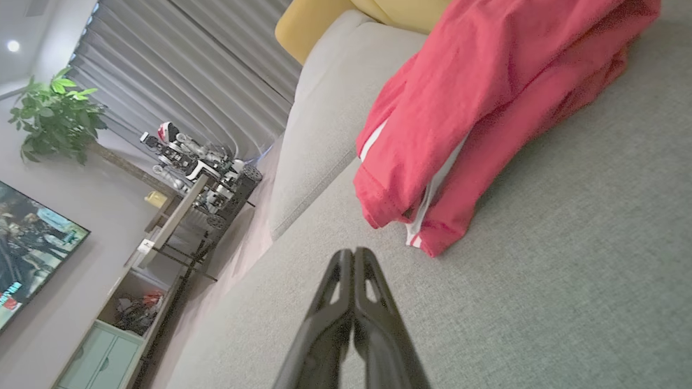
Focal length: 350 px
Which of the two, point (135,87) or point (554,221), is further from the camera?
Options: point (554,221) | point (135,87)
point (135,87)
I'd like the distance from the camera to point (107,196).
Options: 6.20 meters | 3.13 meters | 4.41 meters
3.13 meters
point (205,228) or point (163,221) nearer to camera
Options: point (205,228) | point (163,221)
point (163,221)
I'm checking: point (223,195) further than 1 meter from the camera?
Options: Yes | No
Yes
